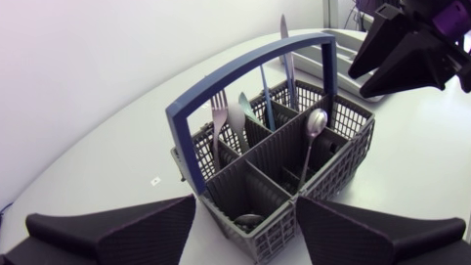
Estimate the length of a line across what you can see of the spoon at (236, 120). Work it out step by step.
Actual size ≈ 5.8 cm
Edges: (234, 103), (239, 145)
Apparent size = √((239 − 234)² + (145 − 103)²) = 42 px
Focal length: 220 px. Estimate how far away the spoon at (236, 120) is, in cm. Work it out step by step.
Distance from the camera = focal length × actual size ÷ apparent size = 220 × 5.8 ÷ 42 = 30.4 cm
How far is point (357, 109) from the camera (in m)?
0.267
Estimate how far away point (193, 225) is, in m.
0.309
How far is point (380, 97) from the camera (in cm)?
41.5
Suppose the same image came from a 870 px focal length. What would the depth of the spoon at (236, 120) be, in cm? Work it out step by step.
Distance from the camera = focal length × actual size ÷ apparent size = 870 × 5.8 ÷ 42 = 120.1 cm
